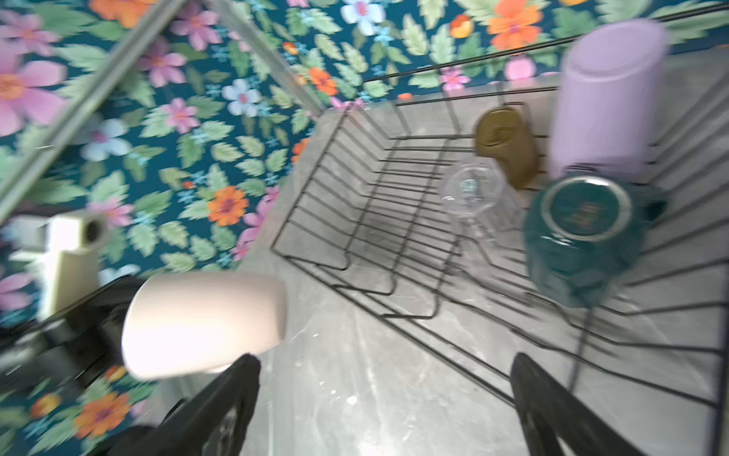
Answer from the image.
Ranked by vertical place in the image, with rank 1 nearest the top edge, which of the teal mug or the lilac tumbler has the lower-numbered rank?
The lilac tumbler.

To centre the lilac tumbler by extending the frame, which side should I extend, right or left?
Right.

Should someone behind the camera, looking the same way, grab the lilac tumbler with their left or right hand to avoid reaching across their body?
Right.

Measuring distance in pixels from the image's bottom edge, which of the lilac tumbler or the teal mug is closer?
The teal mug.

To drop the teal mug out of the shot soonest, which way should the camera pan, right or left?
Left.

